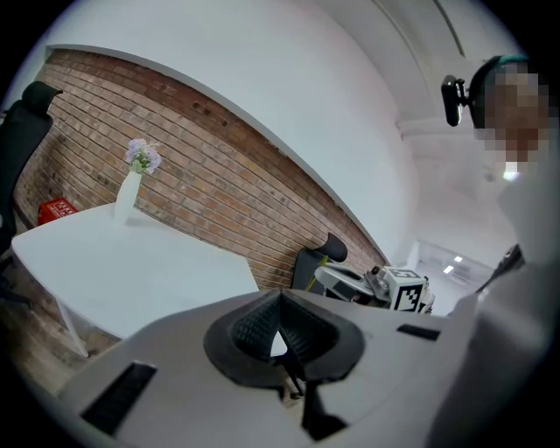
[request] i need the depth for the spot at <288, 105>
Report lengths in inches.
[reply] 22.0 in.
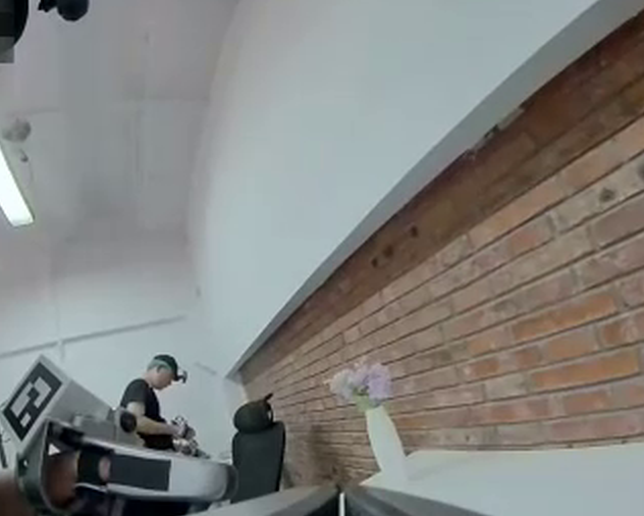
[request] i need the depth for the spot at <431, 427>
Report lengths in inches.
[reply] 31.5 in.
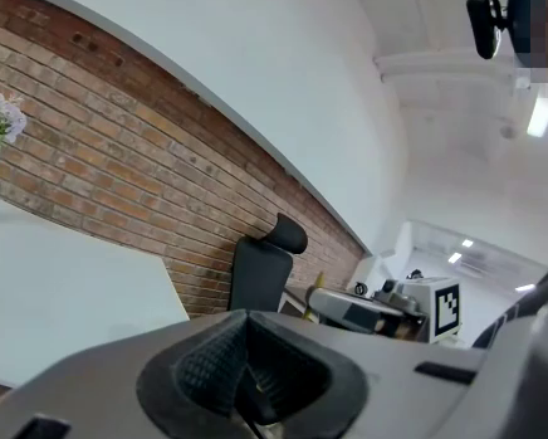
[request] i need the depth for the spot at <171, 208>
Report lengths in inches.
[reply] 28.6 in.
